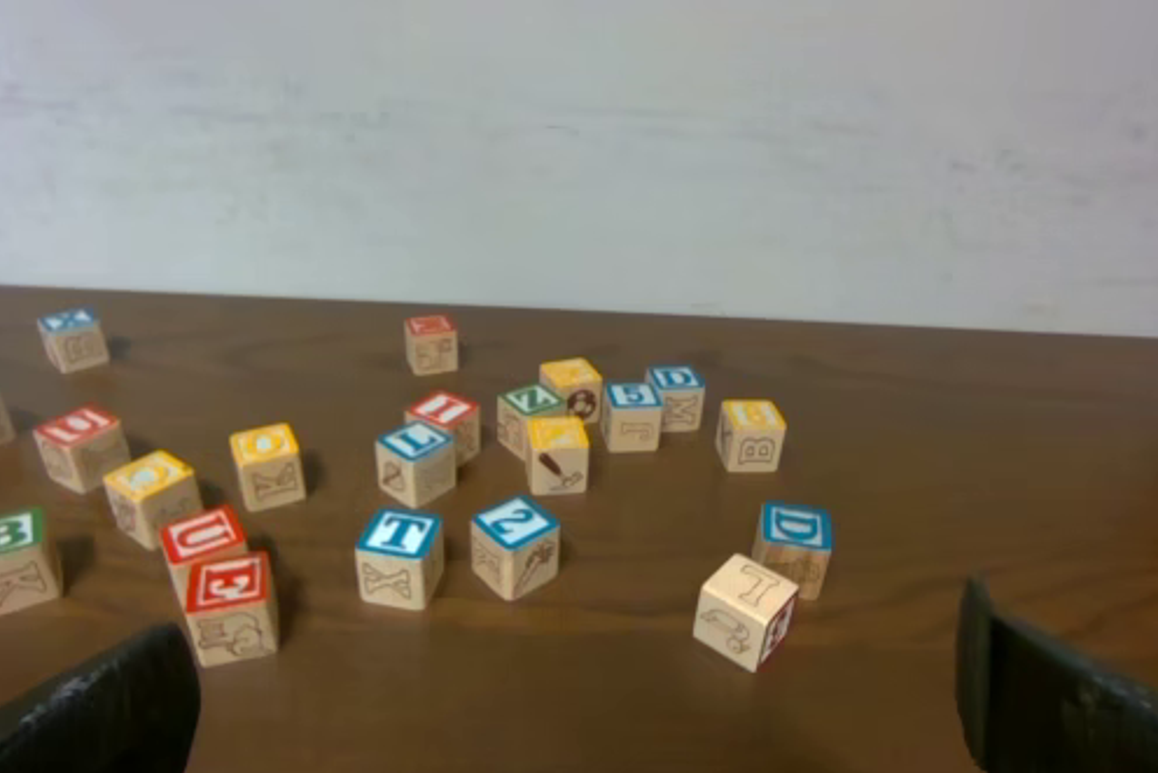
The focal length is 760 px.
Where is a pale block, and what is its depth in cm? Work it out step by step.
Position in the image: (748, 596)
Edges: (721, 652), (765, 570)
Span in the image = √((765 − 721)² + (652 − 570)²) = 93 px
Actual span ≈ 3.9 cm
Distance from the camera = focal length × actual span / span in the image = 760 × 3.9 / 93 = 31.9 cm
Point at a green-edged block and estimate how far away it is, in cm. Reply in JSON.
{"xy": [10, 533], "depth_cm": 31.5}
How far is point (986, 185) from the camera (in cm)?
58.1
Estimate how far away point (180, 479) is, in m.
0.353
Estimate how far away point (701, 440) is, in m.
0.463
